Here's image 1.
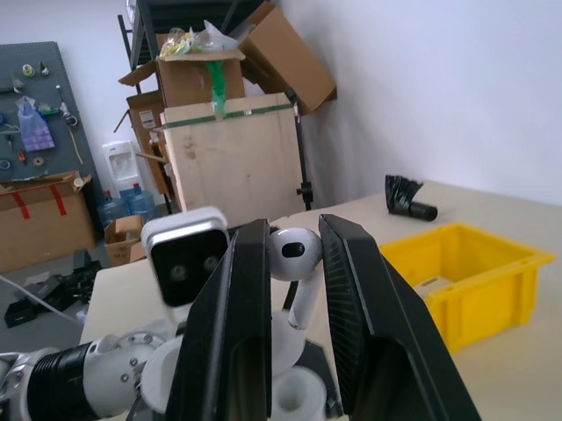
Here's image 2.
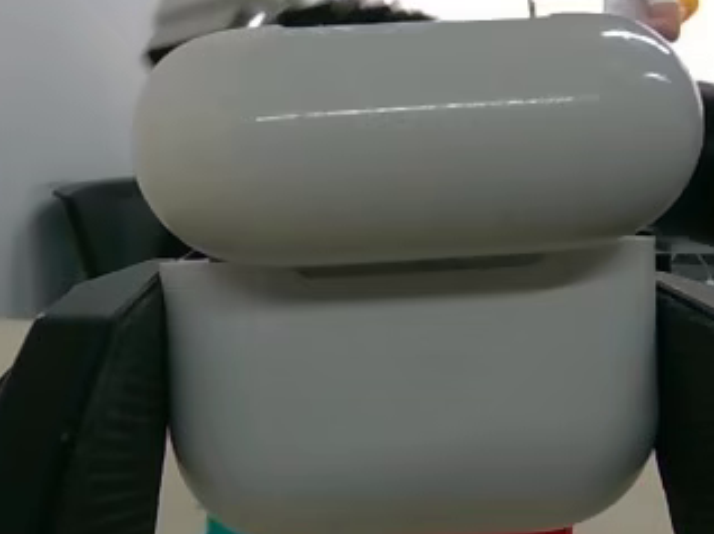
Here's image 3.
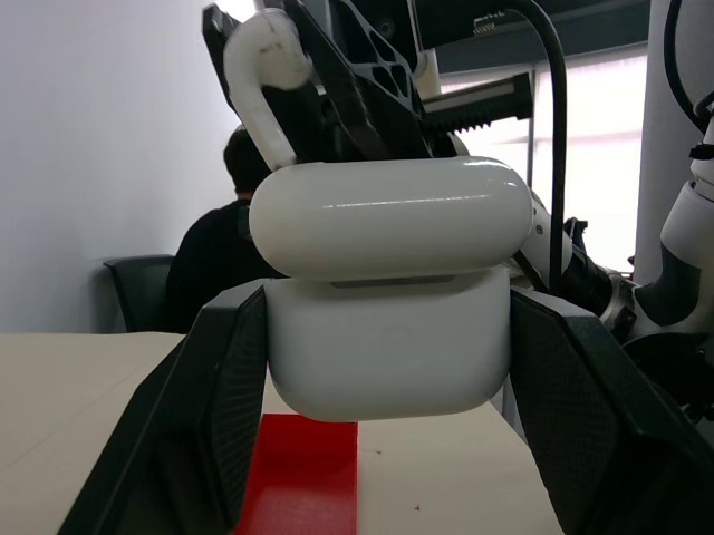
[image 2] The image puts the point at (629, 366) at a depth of 0.088 metres.
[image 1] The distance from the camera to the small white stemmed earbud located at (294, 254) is 0.098 metres.
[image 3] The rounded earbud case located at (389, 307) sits 0.085 metres from the camera.
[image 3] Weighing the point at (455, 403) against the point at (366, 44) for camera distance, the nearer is the point at (455, 403).
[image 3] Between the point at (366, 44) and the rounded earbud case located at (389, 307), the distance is 0.066 metres.
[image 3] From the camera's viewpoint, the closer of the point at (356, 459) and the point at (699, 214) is the point at (699, 214).
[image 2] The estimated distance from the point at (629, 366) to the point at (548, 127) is 0.027 metres.
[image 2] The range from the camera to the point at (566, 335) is 0.087 metres.
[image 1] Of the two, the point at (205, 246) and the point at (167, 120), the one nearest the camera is the point at (205, 246).
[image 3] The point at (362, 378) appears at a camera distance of 0.085 metres.
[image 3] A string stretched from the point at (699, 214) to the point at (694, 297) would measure 0.054 metres.
